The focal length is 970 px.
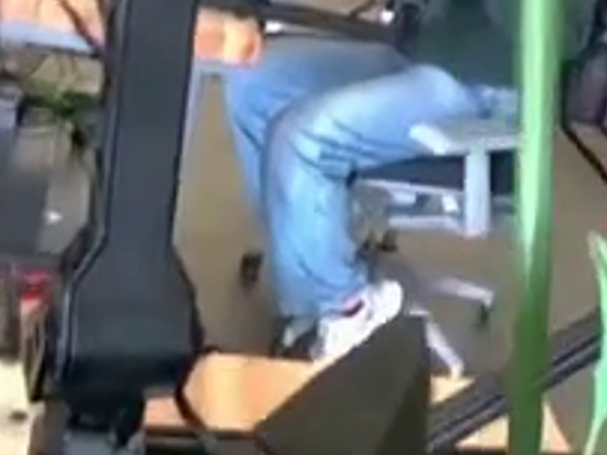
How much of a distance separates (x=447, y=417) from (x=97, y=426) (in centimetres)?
20.4

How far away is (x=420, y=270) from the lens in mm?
2810

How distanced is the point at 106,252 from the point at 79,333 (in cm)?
4.4

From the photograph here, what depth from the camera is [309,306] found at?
225.7 centimetres

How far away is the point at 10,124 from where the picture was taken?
8.405 ft

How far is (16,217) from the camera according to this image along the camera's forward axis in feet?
7.199

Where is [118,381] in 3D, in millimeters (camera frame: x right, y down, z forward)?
(-97, 83, 547)

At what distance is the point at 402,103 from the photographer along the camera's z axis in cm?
197.7

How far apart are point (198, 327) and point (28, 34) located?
3.607ft

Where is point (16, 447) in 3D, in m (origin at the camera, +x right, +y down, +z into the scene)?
(-0.165, 0.129, 0.609)

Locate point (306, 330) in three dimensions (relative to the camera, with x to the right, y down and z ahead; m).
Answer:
(0.016, 0.242, 2.321)

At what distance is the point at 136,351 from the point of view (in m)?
0.540

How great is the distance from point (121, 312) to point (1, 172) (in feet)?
6.329

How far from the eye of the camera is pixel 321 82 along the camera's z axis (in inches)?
80.63

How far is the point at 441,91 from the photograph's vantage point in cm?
199.6

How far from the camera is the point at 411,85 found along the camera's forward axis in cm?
199.9
